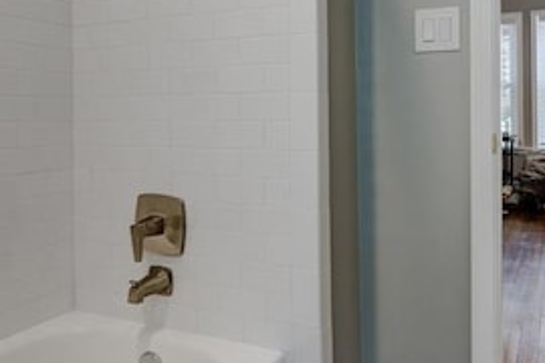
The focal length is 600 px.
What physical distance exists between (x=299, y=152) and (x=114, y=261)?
732mm

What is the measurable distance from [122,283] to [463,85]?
3.95ft

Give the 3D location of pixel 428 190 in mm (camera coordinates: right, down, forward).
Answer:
(468, 21, 1854)

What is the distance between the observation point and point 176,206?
180 centimetres

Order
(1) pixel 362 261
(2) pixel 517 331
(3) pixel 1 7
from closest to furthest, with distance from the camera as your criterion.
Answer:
1. (3) pixel 1 7
2. (1) pixel 362 261
3. (2) pixel 517 331

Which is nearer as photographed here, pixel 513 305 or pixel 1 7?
pixel 1 7

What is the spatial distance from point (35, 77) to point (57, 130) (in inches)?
7.3

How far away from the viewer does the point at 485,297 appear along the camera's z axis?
180cm

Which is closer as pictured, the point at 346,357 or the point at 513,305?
the point at 346,357

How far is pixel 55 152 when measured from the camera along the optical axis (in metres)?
1.88

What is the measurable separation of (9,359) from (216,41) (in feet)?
3.47

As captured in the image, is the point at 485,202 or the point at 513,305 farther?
the point at 513,305

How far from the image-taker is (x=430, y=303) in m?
1.89

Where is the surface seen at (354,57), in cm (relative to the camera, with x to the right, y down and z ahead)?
(25, -39, 188)

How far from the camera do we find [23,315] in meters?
1.81

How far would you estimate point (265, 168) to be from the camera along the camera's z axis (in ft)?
5.49

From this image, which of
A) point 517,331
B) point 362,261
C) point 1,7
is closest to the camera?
point 1,7

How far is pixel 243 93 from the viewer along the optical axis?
5.51 ft

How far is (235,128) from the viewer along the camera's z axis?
5.58ft

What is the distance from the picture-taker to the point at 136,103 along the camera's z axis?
6.02 ft

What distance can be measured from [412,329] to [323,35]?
94cm

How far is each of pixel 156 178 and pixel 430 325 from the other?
0.94 metres

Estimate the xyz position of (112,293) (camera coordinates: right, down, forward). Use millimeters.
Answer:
(-516, 351, 1939)
